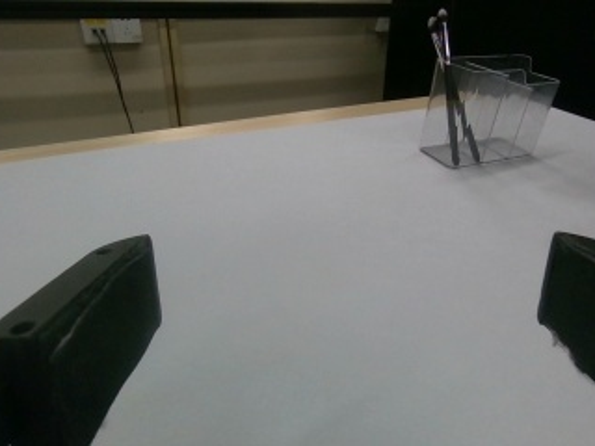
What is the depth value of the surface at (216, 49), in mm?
It's 1477 mm away.
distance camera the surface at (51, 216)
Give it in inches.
12.6 in, roughly.
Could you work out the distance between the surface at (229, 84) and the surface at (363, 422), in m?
roughly 1.542 m
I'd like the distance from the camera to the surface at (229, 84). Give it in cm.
It's roughly 156.5 cm from the lens.
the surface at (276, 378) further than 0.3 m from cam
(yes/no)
No.
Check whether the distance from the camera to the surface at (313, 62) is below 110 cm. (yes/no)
No.
